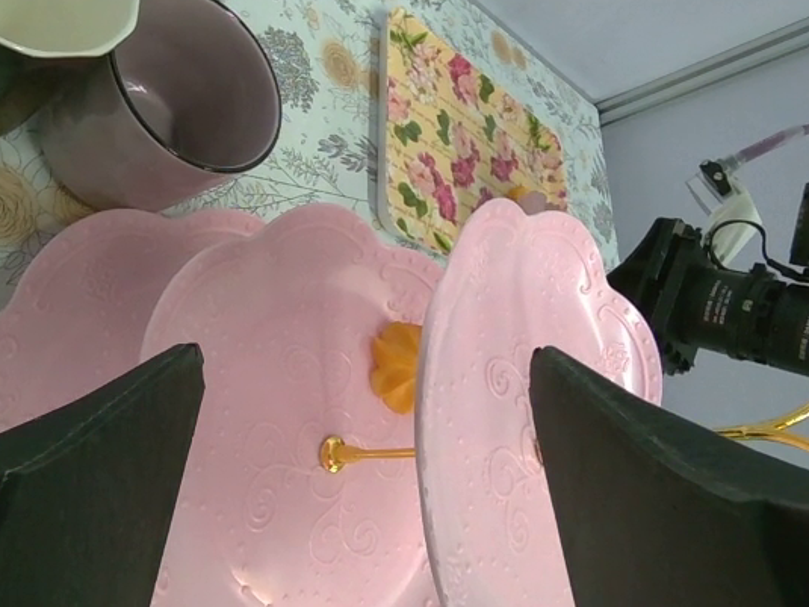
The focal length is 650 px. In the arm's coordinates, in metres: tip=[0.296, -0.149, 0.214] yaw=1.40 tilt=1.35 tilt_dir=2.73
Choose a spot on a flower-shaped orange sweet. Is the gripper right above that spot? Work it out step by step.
Flower-shaped orange sweet: pixel (393, 374)
Going straight down, the gripper lands at: (28, 436)
Gap right in the picture ≈ 0.110 m
Gap up in the picture ≈ 0.028 m
Picture right, in the arm's axes = (cos(yaw), sin(yaw)) = (cos(1.40), sin(1.40)) = (0.170, 0.985)
Picture up, in the arm's axes = (-sin(yaw), cos(yaw)) = (-0.985, 0.170)
Move = gap right × picture right + gap up × picture up = 0.110 × (0.170, 0.985) + 0.028 × (-0.985, 0.170) = (-0.009, 0.113) m
Goal = tip + move = (0.296, -0.149) + (-0.009, 0.113) = (0.287, -0.036) m
Distance to move = √((-0.009)² + 0.113²) = 0.113 m
Lined up (within 0.02 m)? 0.113 ≥ 0.02, so no
